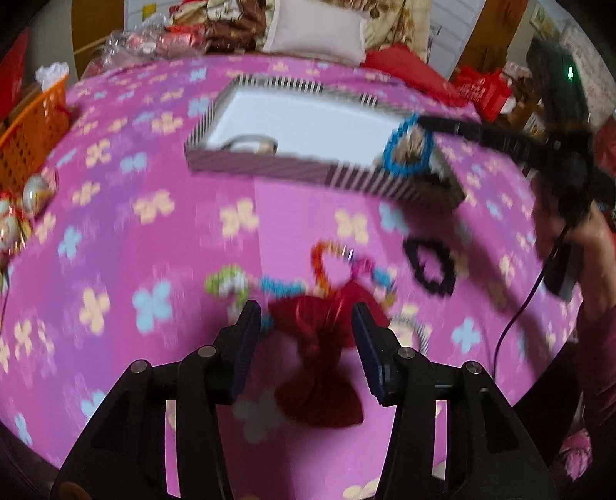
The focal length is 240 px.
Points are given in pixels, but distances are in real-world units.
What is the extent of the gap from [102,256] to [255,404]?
0.18 meters

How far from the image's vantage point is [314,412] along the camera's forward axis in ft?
0.43

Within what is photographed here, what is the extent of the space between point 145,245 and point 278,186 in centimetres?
14.2

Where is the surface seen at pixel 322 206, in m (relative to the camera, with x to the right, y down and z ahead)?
(0.017, -0.045, 0.232)

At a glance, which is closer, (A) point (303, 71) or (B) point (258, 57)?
(A) point (303, 71)

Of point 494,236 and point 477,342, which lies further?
point 494,236

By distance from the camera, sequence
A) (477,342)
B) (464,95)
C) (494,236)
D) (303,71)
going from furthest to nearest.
(464,95)
(303,71)
(494,236)
(477,342)

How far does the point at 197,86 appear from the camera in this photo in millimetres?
343

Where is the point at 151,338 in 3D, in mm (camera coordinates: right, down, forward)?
(-112, 64, 140)

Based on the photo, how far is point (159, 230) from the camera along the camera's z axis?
18.5cm

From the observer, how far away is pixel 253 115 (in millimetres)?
298

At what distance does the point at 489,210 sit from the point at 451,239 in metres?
0.16

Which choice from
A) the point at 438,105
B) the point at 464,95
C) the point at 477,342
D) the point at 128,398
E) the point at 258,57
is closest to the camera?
the point at 128,398

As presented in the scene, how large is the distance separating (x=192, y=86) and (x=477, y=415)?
1.794 feet

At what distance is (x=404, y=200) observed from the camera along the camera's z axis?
25.6 cm

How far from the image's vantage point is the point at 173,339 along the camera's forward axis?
144mm

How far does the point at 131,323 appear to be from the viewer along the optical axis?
14.1 cm

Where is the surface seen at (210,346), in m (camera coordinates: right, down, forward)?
(-0.034, 0.035, 0.077)

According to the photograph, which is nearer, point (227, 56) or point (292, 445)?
point (292, 445)

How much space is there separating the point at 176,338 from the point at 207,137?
226 millimetres

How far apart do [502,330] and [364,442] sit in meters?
0.21

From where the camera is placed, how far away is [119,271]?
15.7cm

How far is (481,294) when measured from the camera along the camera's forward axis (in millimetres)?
217
